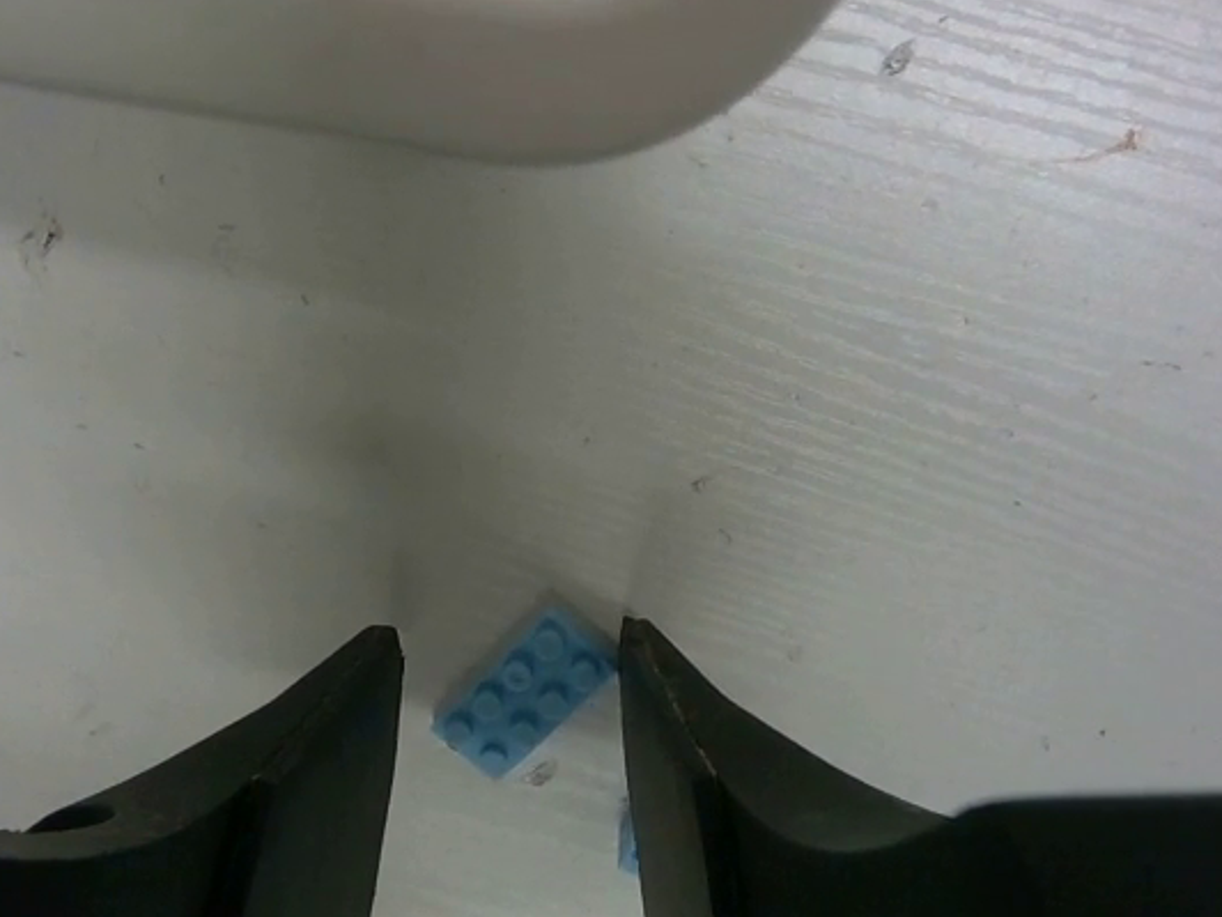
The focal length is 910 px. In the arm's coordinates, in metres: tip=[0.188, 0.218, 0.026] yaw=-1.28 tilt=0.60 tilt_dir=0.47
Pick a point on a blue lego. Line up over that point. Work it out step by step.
Blue lego: at (559, 663)
Spot straight below the gripper: (510, 636)
Offset right in the image ≈ 0.008 m
Offset up in the image ≈ -0.004 m
Image right, in the arm's axes = (cos(yaw), sin(yaw)) = (cos(-1.28), sin(-1.28)) = (0.287, -0.958)
Image up, in the arm's axes = (-sin(yaw), cos(yaw)) = (0.958, 0.287)
Move = offset right · image right + offset up · image up = 0.008 · (0.287, -0.958) + (-0.004) · (0.958, 0.287) = (-0.002, -0.009) m
Goal = tip + move = (0.188, 0.218) + (-0.002, -0.009) = (0.186, 0.209) m
Length of the move = √((-0.002)² + (-0.009)²) = 0.009 m
Lined up before moving (within 0.02 m)? 0.009 < 0.02, so yes
